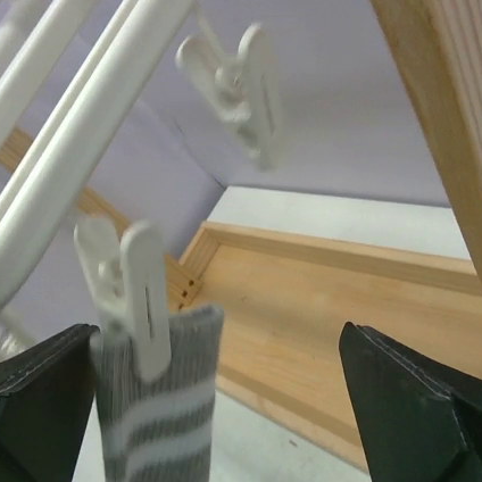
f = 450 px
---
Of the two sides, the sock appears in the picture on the left.
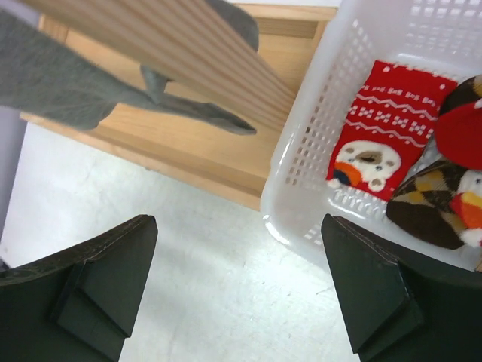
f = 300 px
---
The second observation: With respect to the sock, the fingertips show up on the left side of the frame.
